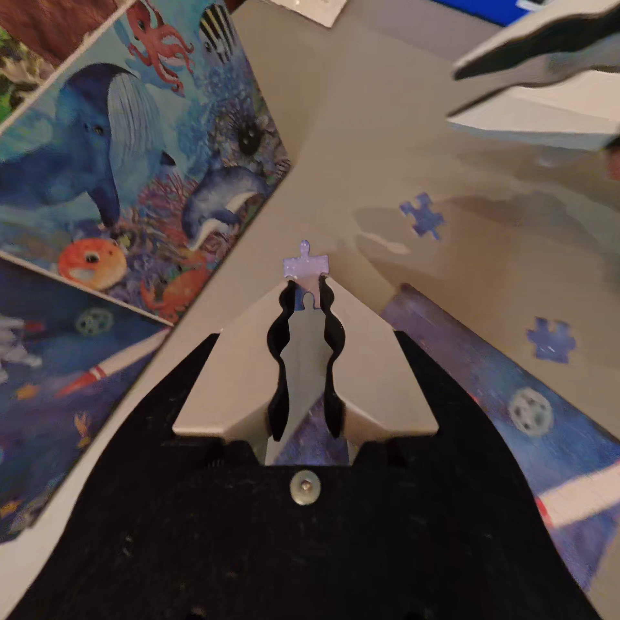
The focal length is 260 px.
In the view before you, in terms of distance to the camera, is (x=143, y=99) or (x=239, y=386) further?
(x=143, y=99)

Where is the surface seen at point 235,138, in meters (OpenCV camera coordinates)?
(-0.047, -0.107, 0.163)

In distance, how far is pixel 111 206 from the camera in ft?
0.413

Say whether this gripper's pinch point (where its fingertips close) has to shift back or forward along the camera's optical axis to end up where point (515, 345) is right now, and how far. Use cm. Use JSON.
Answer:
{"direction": "forward", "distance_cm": 4.1}

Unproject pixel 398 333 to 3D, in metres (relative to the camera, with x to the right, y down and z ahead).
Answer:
(0.033, 0.009, 0.096)

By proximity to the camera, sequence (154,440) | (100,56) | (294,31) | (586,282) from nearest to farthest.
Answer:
(154,440) → (100,56) → (586,282) → (294,31)

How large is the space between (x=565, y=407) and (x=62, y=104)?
0.329 meters

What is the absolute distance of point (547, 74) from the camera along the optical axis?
0.203m

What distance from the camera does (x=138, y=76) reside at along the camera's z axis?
114 millimetres

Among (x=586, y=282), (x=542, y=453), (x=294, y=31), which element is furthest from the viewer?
(x=294, y=31)

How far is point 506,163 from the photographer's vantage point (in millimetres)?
218

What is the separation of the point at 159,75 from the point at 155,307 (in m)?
0.118

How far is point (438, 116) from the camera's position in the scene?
0.726 feet

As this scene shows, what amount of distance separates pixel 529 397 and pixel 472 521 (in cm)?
19.4

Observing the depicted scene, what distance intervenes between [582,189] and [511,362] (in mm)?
163

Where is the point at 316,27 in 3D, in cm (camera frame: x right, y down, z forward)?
(0.6, -24.8, 22.9)

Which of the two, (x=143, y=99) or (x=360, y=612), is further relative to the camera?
(x=143, y=99)

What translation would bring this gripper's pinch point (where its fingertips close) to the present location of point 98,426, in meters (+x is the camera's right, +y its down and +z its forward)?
(-0.135, 0.089, 0.013)

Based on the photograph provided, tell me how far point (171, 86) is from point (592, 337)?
1.041 feet

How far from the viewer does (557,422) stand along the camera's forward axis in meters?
0.186

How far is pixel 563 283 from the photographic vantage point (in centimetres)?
20.3

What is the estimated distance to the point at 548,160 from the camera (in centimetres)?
22.0

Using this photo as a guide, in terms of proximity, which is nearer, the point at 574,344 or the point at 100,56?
the point at 100,56

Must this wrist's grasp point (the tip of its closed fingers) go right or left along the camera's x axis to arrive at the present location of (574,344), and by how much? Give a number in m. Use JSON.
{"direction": "right", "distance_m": 0.199}

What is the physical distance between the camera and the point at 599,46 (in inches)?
4.44

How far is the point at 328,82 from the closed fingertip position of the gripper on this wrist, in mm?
191

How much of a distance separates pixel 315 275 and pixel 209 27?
0.132 m
